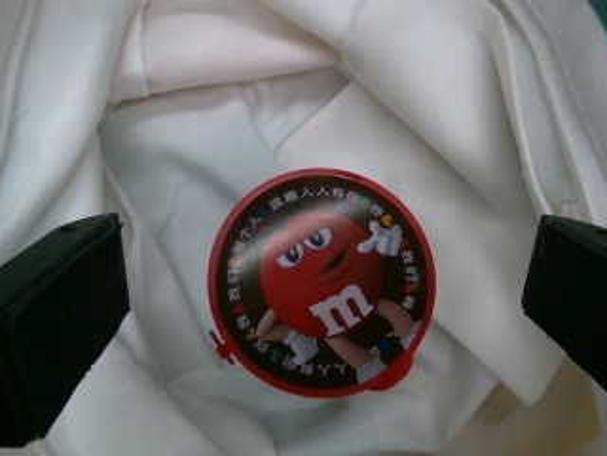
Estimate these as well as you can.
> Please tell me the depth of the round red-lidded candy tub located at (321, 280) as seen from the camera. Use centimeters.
11.3
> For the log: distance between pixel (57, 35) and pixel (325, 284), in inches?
5.4
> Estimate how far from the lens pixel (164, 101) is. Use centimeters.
19.8
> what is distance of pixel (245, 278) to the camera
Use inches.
4.4
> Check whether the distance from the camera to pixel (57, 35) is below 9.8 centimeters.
No
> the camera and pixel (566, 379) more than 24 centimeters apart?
No
